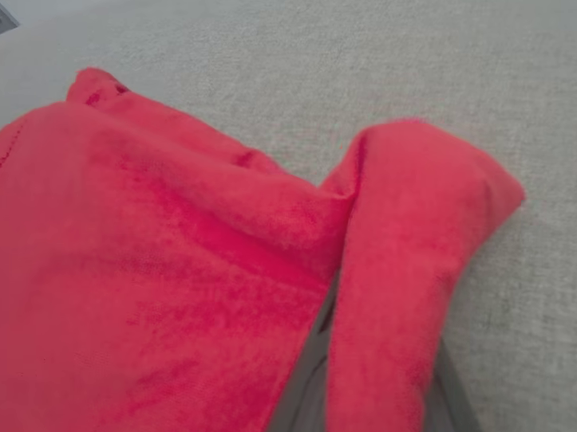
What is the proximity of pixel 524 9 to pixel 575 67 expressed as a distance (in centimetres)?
4.8

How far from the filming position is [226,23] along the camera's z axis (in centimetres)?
25.4

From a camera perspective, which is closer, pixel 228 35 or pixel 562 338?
pixel 562 338

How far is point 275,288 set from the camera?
0.339ft

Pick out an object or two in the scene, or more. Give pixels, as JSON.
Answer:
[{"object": "folded red garment", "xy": [136, 277]}]

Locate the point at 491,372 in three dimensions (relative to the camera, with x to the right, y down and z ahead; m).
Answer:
(0.042, 0.033, 0.075)

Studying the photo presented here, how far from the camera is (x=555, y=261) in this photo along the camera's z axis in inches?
3.24

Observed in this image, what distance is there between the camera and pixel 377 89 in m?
0.150

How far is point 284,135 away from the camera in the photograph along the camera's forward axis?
155 mm

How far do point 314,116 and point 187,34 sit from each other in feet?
0.500

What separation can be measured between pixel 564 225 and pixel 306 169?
0.265 feet

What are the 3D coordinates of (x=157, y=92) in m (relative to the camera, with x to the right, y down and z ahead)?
(-0.066, -0.063, 0.223)

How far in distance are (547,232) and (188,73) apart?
0.196 m

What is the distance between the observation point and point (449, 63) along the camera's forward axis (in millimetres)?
144

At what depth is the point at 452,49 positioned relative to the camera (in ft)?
0.488

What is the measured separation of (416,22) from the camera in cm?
17.2

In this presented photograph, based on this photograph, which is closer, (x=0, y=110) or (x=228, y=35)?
(x=228, y=35)

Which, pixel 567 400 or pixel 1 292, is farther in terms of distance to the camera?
pixel 1 292
